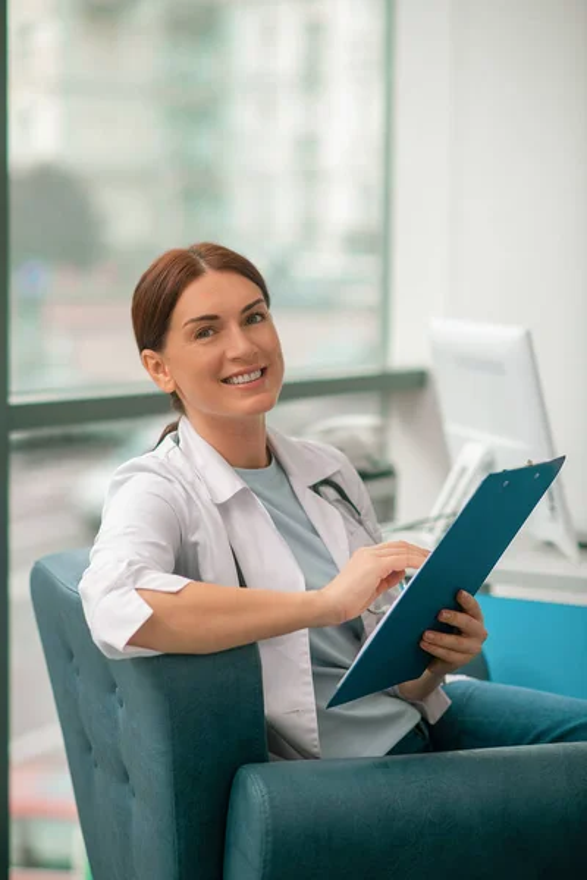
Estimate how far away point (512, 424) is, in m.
2.796
